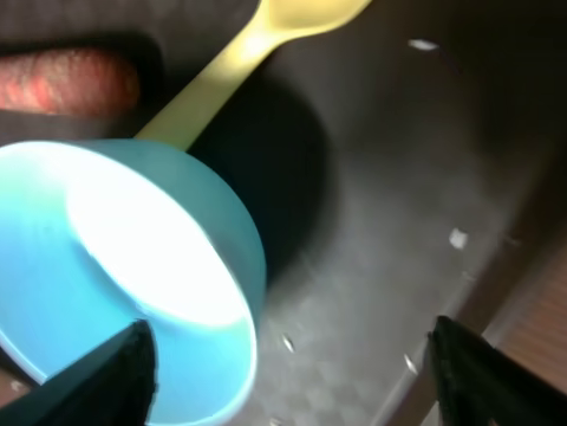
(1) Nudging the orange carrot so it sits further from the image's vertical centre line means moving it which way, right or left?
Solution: left
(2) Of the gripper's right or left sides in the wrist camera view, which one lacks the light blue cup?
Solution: right
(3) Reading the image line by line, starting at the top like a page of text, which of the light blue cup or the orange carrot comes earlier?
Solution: the orange carrot
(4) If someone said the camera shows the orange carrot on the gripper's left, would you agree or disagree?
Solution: agree
